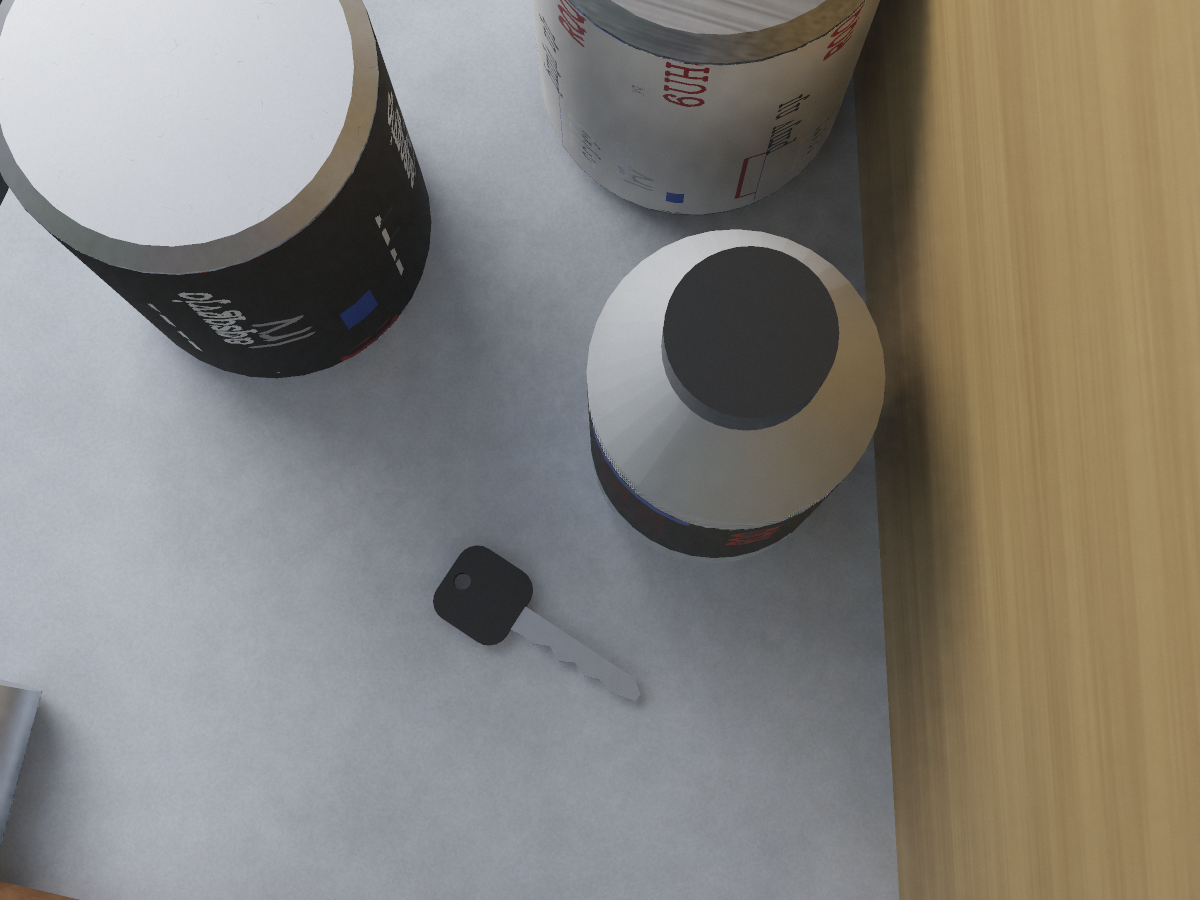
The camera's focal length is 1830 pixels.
<question>I'm trying to figure out if the key located at <508, 611> or the can located at <220, 169> is closer to the camera. Which?</question>
<answer>The can is nearer the lens.</answer>
<question>how far away is the bottle located at <729, 392> from the camera in this shot</question>
<answer>0.310 metres from the camera.</answer>
<question>The surface at <49, 65> or the surface at <599, 670>, which one's closer?</question>
<answer>the surface at <49, 65></answer>
<question>what depth is the surface at <981, 847> at</question>
<answer>The camera is 0.324 metres from the surface at <981, 847>.</answer>
<question>Can you tell how far the surface at <118, 296> is from the camera?</question>
<answer>Close to 0.442 metres.</answer>
<question>I want to know how far the surface at <956, 177> is from the camera.</question>
<answer>About 0.327 metres from the camera.</answer>
<question>Could you figure out which of the surface at <214, 137> and the surface at <562, 563> is farther away?</question>
<answer>That would be the surface at <562, 563>.</answer>
